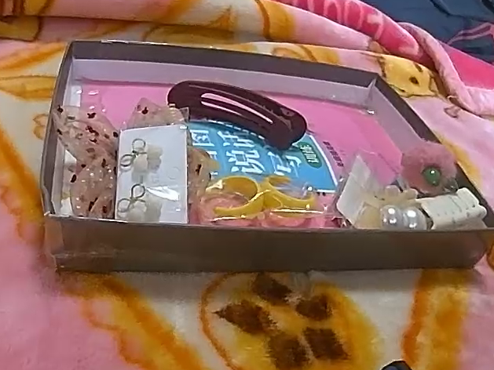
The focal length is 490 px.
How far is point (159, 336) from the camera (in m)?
0.230
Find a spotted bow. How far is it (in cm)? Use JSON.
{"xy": [89, 157], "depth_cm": 28.2}
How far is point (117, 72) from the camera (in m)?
0.407
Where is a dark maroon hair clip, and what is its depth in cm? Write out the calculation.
Pixel: (239, 110)
Opposite edges: (171, 88), (304, 133)
Size in pixels = √((304 - 171)² + (133 - 88)²) = 140 px
Physical size ≈ 11.0 cm
Depth = focal length · physical size / size in pixels = 490 · 11.0 / 140 = 38.5 cm
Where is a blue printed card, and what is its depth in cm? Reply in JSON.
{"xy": [266, 161], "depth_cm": 34.8}
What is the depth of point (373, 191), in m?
0.322
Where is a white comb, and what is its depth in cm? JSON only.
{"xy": [455, 211], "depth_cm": 28.8}
